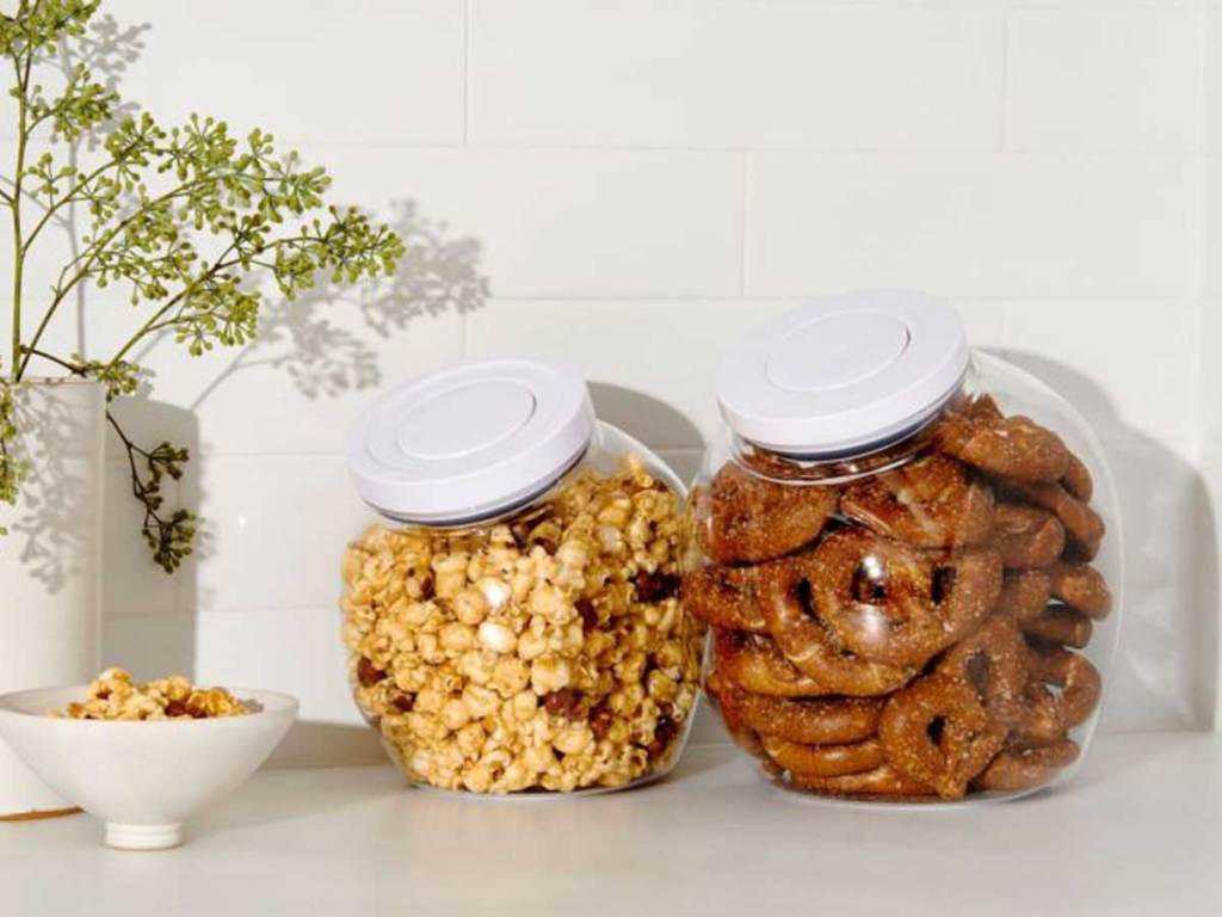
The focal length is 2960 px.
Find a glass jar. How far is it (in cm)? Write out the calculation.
Location: (903, 560)
Endpoints: (829, 300), (966, 799)
Span in pixels = sqrt((966 - 829)**2 + (799 - 300)**2) = 517 px
True span ~ 25.7 cm
Depth = focal length * true span / span in pixels = 2960 * 25.7 / 517 = 147.1 cm
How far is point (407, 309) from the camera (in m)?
1.660
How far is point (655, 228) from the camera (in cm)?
169.8
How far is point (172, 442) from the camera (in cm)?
162.7
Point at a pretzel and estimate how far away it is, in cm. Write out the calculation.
Location: (899, 595)
Endpoints: (810, 588), (994, 602)
Span in pixels = sqrt((994 - 810)**2 + (602 - 588)**2) = 185 px
True span ~ 9.0 cm
Depth = focal length * true span / span in pixels = 2960 * 9.0 / 185 = 144.0 cm
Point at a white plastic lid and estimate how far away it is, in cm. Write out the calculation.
Location: (844, 371)
Endpoints: (721, 406), (966, 338)
Span in pixels = sqrt((966 - 721)**2 + (406 - 338)**2) = 254 px
True span ~ 12.6 cm
Depth = focal length * true span / span in pixels = 2960 * 12.6 / 254 = 146.8 cm
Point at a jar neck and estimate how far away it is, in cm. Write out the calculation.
Location: (853, 456)
Endpoints: (751, 471), (975, 393)
Span in pixels = sqrt((975 - 751)**2 + (471 - 393)**2) = 237 px
True span ~ 11.7 cm
Depth = focal length * true span / span in pixels = 2960 * 11.7 / 237 = 146.1 cm
